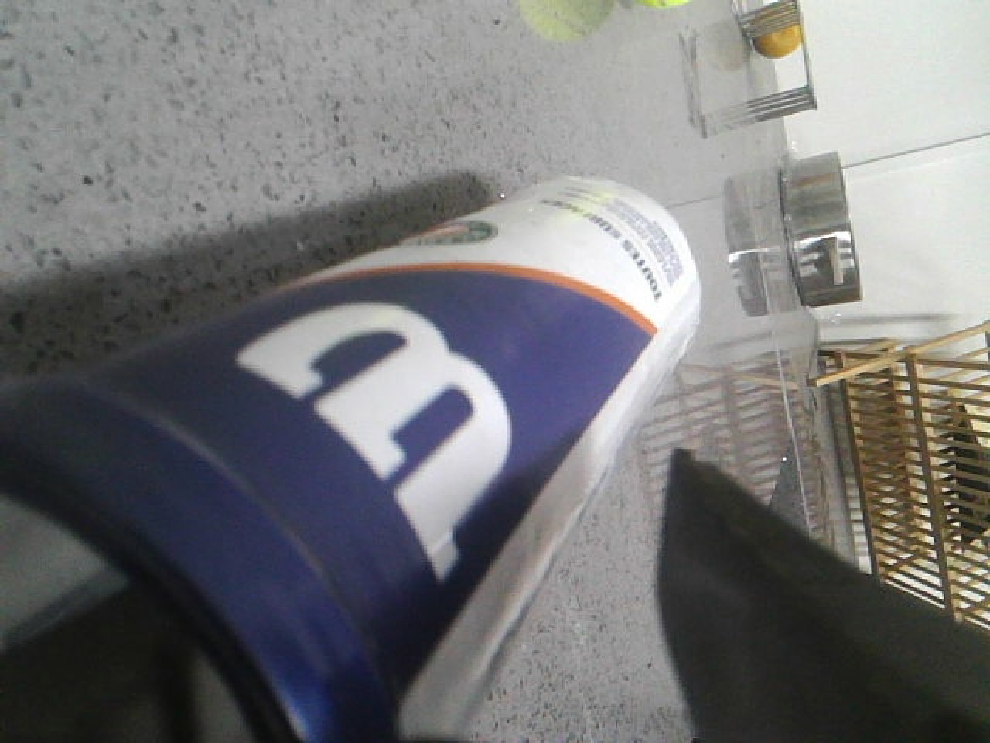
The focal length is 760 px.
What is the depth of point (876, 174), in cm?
132.5
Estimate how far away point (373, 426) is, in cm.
9.2
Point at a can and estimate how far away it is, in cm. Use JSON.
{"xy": [348, 471], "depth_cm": 8.5}
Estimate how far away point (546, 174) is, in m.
0.330
